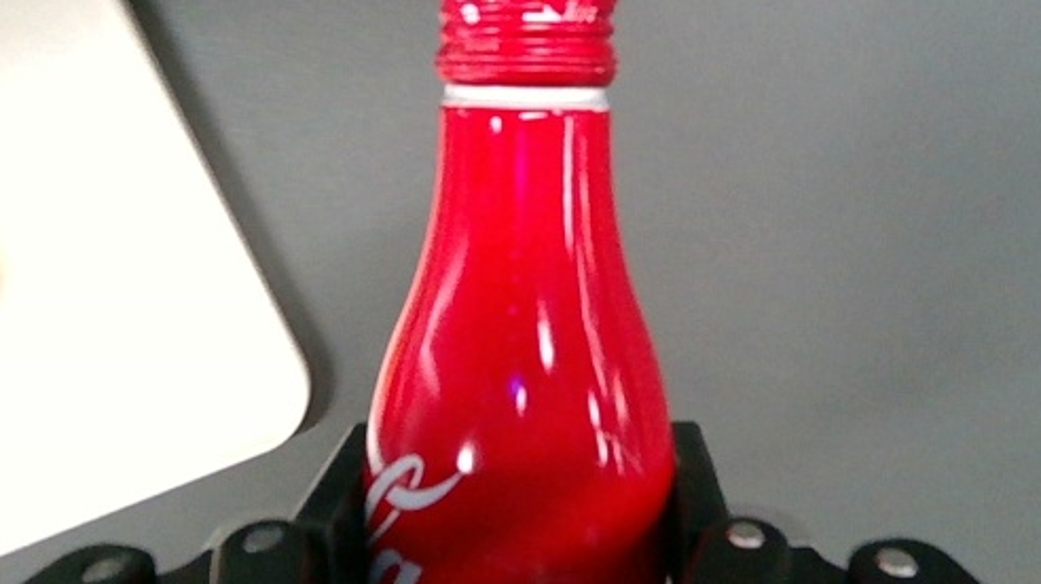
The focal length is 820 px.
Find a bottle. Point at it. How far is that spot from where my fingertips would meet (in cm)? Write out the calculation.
Where the fingertips would meet: at (514, 463), depth ≈ 15.5 cm
Bottle: at (521, 445), depth ≈ 11.0 cm
Forward = object depth - fingertip depth = 11.0 - 15.5 = -4.5 cm
Right of the fingertips ≈ 0.4 cm
Down from the fingertips ≈ -1.8 cm
Straight-line distance = √(forward² + right² + down²) = √((-4.5)² + 0.4² + (-1.8)²) = 4.9 cm
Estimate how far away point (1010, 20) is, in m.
0.35
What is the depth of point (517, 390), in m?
0.11
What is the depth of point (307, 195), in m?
0.37
